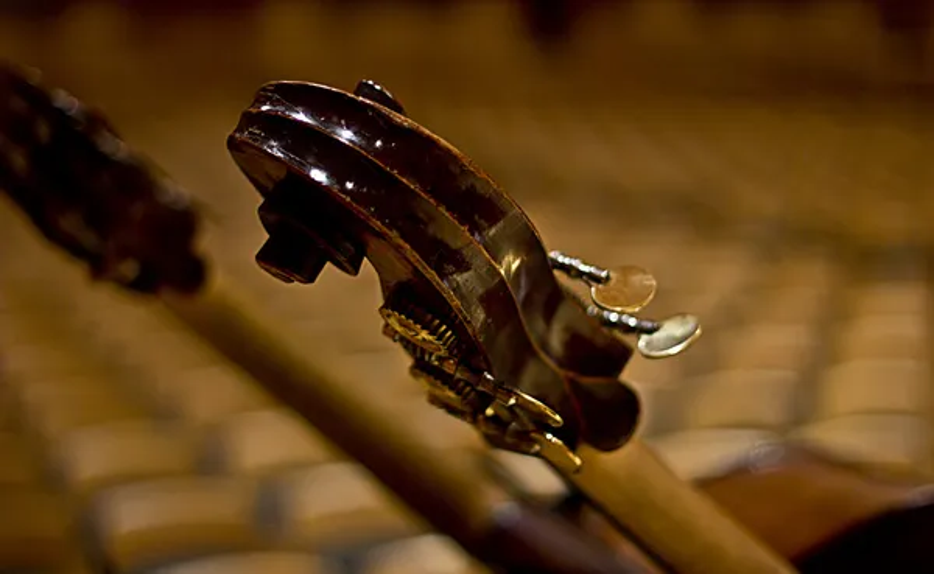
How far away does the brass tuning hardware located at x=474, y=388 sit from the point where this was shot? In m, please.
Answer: 0.955 m.
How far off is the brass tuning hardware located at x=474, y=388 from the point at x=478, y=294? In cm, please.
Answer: 8.0 cm.
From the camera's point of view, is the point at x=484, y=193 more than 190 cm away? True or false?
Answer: False.
